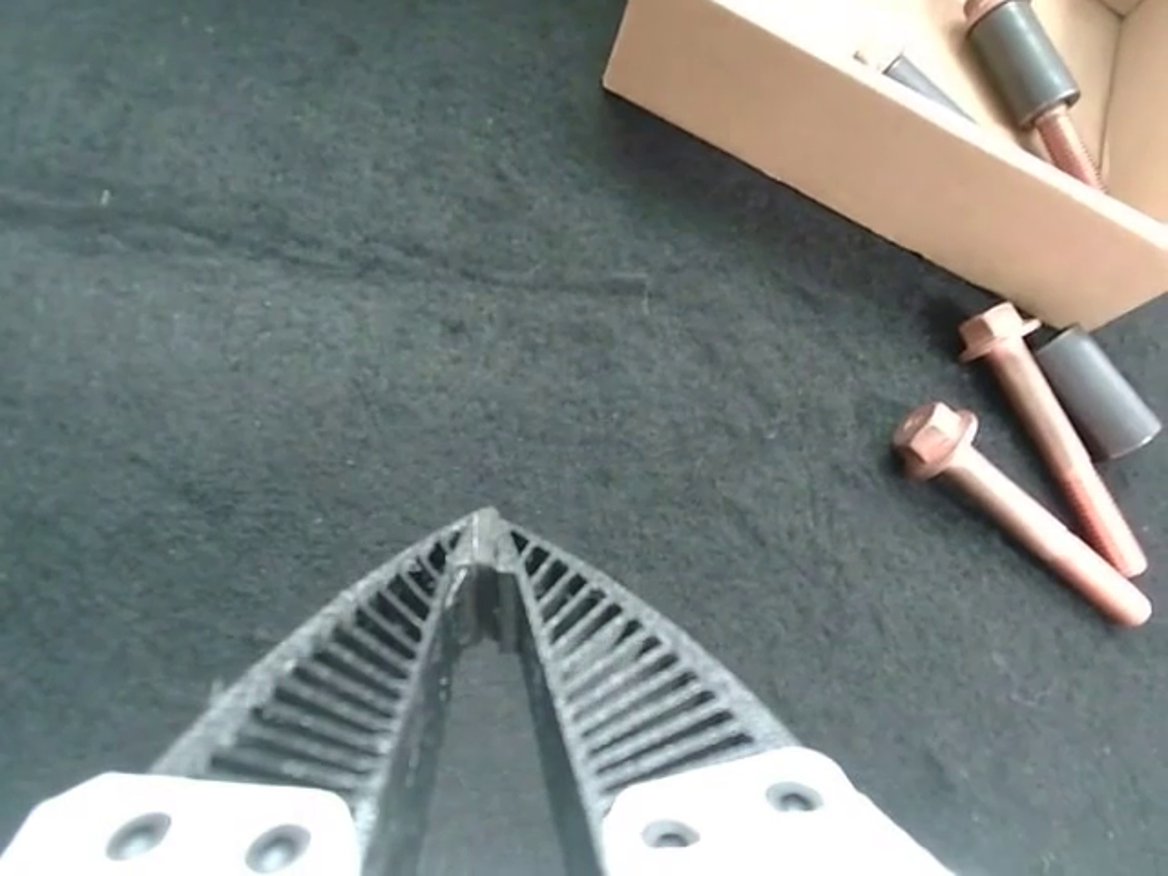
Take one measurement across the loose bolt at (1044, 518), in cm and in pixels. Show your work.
Real size ≈ 6.5 cm
Edges: (905, 420), (1130, 579)
Apparent size = sqrt((1130 - 905)^2 + (579 - 420)^2) = 276 px
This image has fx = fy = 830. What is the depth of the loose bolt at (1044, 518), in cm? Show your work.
Distance = focal length * real size / apparent size = 830 * 6.5 / 276 = 19.5 cm
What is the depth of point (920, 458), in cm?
18.9
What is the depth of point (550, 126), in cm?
20.3
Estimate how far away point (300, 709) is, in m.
0.09
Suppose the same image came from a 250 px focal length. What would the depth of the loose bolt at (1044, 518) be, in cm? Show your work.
Distance = focal length * real size / apparent size = 250 * 6.5 / 276 = 5.9 cm
